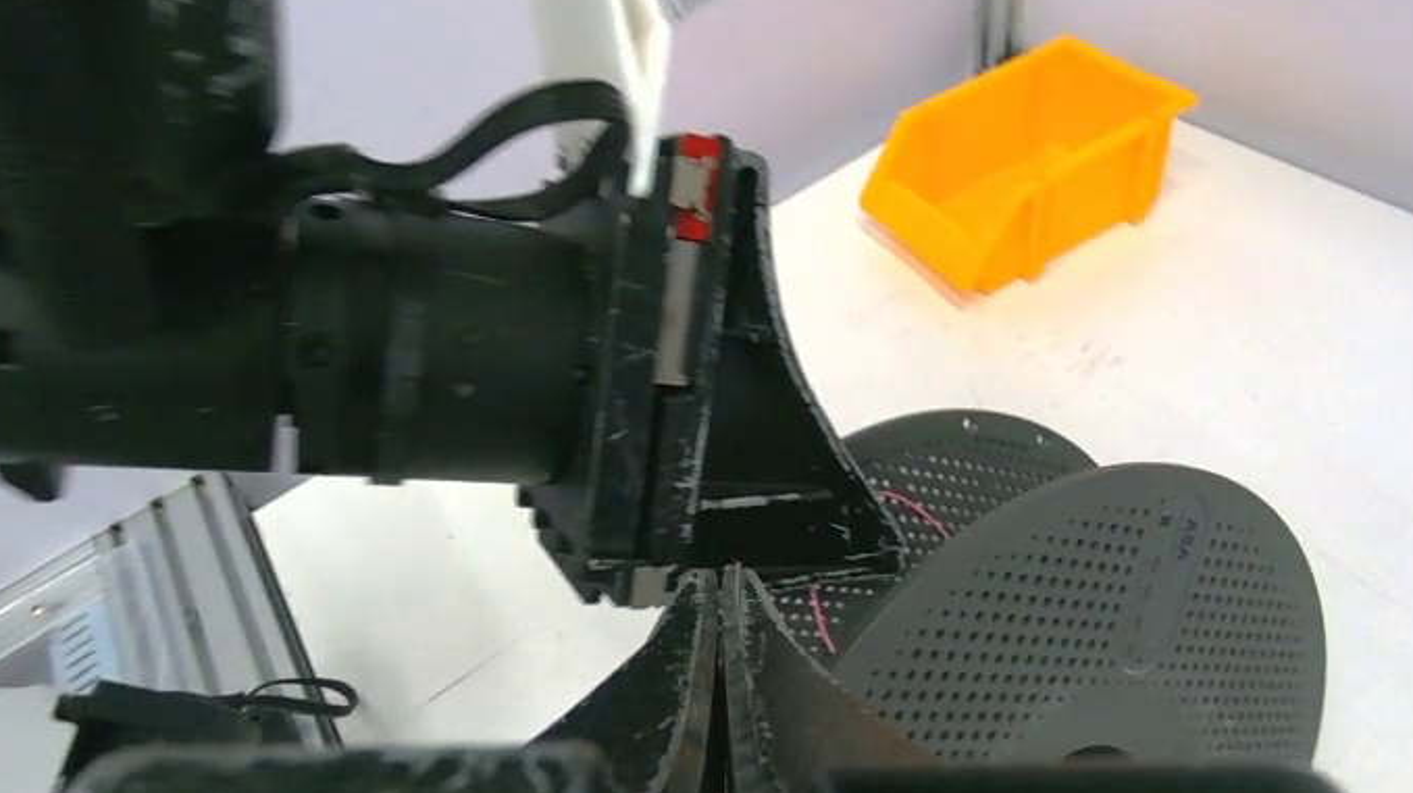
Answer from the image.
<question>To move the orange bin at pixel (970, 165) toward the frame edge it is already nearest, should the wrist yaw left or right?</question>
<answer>left</answer>
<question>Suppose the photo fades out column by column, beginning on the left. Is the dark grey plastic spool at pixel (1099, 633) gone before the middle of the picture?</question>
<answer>no</answer>
